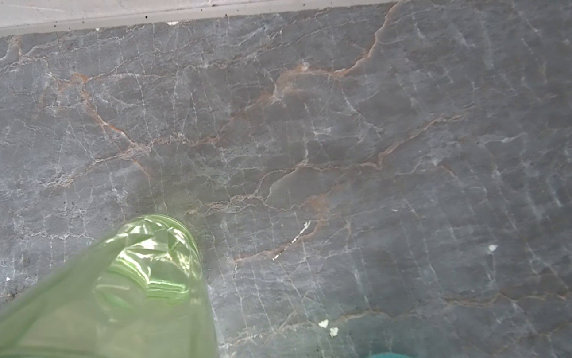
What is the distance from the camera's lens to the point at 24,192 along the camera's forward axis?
7.77 inches

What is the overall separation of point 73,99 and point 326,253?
223mm

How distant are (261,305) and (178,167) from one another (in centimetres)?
10.9

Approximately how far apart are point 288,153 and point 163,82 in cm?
10.9

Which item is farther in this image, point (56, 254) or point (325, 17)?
point (325, 17)

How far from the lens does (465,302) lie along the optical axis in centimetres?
20.3

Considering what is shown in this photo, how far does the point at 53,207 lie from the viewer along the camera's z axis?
7.74 inches

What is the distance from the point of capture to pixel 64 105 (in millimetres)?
214

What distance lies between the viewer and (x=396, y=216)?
0.693 feet

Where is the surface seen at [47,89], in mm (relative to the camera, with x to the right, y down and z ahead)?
(-195, -70, 217)

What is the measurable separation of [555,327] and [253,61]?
24.3 cm

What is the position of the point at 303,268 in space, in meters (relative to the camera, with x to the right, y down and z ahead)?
(0.010, 0.056, 0.200)

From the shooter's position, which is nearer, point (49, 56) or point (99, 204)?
point (99, 204)

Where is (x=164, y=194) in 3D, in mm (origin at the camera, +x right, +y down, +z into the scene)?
(-90, 11, 204)

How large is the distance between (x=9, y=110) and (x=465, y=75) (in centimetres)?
34.2

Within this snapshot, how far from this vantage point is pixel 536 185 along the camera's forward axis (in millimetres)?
221

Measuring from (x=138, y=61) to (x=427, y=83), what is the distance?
209 mm

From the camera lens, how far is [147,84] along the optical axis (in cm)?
22.2

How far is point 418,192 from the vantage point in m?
0.216

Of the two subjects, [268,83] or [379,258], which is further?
[268,83]

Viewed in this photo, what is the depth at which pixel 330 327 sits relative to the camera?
19.3 cm
